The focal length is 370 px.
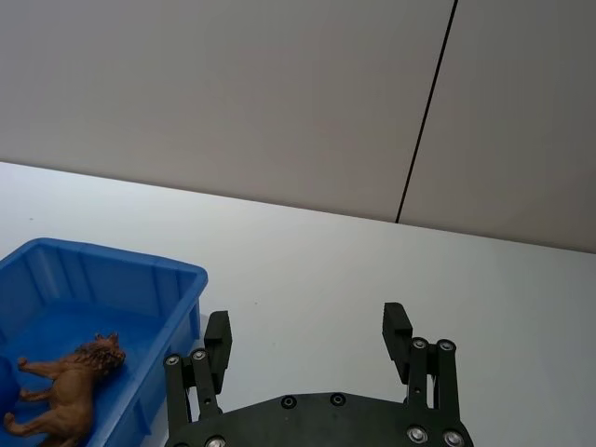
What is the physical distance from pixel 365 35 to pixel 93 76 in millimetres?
389

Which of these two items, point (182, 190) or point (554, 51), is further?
point (182, 190)

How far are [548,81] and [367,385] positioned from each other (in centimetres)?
41.1

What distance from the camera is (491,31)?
420 mm

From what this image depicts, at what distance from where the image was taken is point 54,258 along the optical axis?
1.144ft

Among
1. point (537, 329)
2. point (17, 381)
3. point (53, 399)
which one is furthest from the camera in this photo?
point (537, 329)

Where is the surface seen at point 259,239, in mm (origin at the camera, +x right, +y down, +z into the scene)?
(-50, 22, 500)

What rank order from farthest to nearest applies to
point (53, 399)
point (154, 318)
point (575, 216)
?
point (575, 216)
point (154, 318)
point (53, 399)

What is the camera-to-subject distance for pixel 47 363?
0.286m

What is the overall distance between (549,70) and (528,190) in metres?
0.160

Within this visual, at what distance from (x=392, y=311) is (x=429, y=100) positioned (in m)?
0.388

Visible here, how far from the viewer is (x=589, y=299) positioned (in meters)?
0.454

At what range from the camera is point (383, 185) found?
1.787 ft

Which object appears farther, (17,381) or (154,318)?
(154,318)

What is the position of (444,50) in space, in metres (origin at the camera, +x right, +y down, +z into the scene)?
(0.179, -0.209, 0.440)

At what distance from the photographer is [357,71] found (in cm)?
46.8

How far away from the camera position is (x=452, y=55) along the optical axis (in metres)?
0.440

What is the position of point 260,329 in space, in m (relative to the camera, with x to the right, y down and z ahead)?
(-0.037, 0.108, 0.376)

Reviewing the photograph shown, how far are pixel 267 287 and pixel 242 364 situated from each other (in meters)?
0.106

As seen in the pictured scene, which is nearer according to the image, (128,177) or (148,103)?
(148,103)

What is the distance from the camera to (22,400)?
28.6 centimetres

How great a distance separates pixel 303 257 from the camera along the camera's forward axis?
476 millimetres

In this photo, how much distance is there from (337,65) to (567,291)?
0.412 meters
